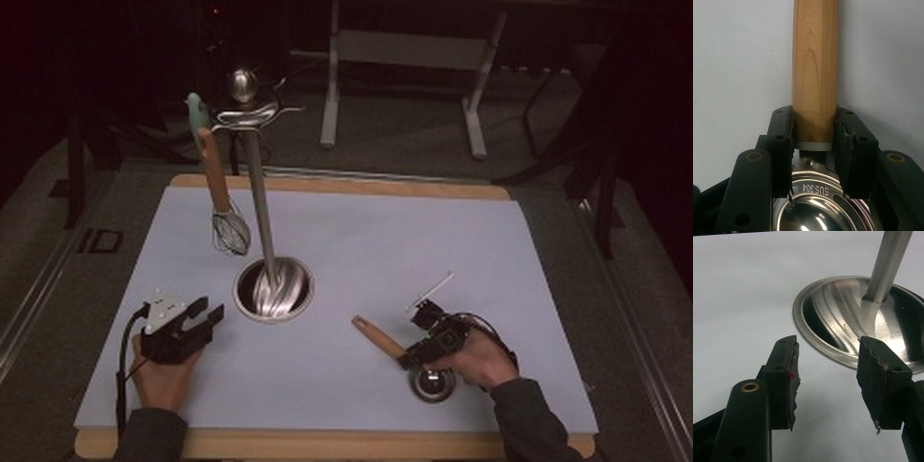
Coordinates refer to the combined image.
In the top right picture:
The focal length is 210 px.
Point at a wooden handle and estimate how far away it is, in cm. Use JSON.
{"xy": [814, 61], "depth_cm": 9.1}
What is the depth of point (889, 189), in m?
0.062
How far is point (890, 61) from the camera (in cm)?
10.3
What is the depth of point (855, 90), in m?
0.108
